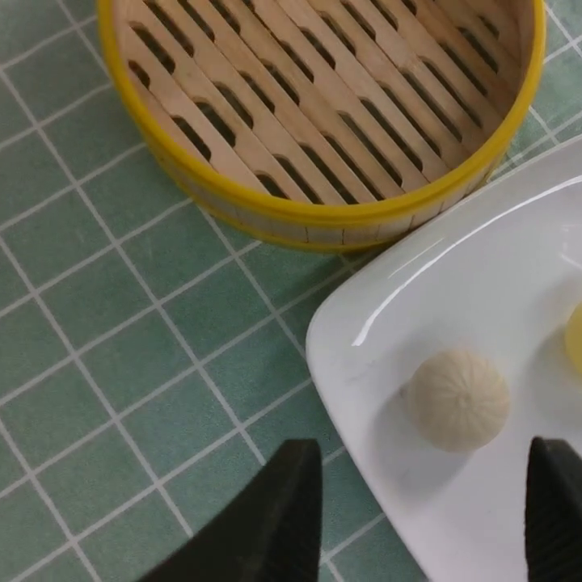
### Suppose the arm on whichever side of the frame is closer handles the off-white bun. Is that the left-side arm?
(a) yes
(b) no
(b) no

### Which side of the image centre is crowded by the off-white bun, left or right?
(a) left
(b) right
(b) right

